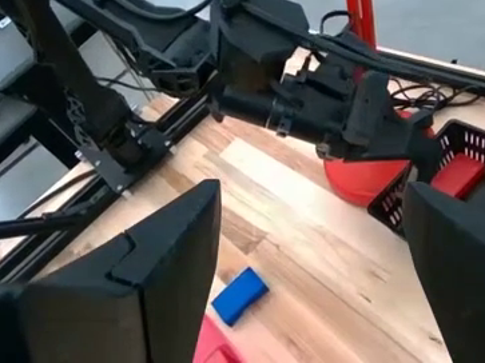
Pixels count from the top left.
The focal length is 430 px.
**Question:** to reach the blue block at (247, 288) the gripper should move how much each direction in its frame
(in metres) Tell me briefly.
**Answer:** That's 0.042 m left, 0.301 m down and 0.309 m forward.

**Question:** Where does the red block at (464, 171) sit, left or right, with respect to the gripper? Tell me briefly.
**Answer:** Right, that's it.

**Question:** How much approach distance remains between the fingertips and the red block at (464, 171) (metres)? Tell me briefly.
**Answer:** About 0.347 m, forward only.

